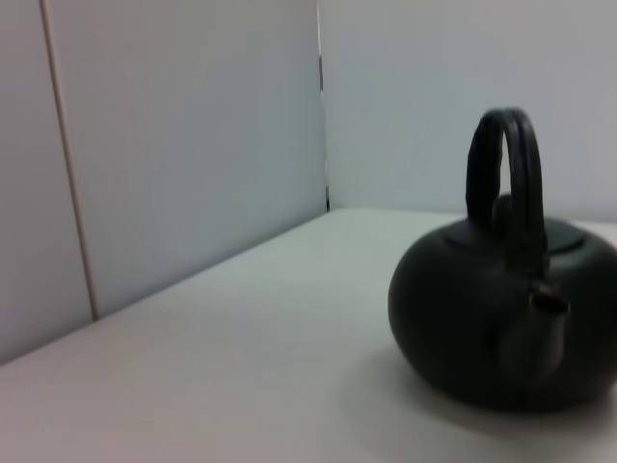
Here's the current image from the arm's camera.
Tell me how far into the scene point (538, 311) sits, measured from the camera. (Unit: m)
0.237 meters.
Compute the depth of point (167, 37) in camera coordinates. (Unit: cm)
51.9 centimeters.
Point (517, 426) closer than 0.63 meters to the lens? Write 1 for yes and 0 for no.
1
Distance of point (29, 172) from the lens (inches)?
16.4 inches.
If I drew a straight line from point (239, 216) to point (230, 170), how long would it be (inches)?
2.0 inches.
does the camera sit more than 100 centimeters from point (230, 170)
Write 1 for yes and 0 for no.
0
